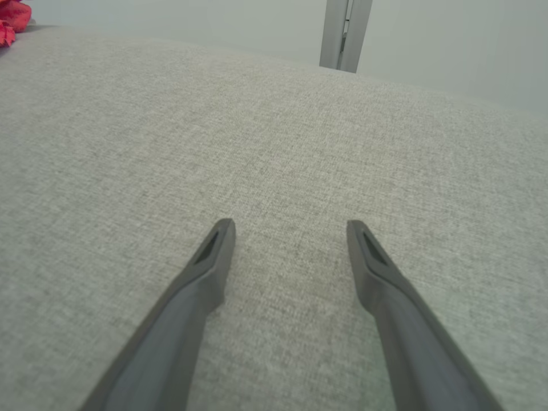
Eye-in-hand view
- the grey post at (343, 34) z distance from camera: 52 cm
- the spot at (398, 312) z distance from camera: 7 cm
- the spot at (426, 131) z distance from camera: 18 cm
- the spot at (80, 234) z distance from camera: 11 cm
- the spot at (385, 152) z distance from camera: 15 cm
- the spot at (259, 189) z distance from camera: 13 cm
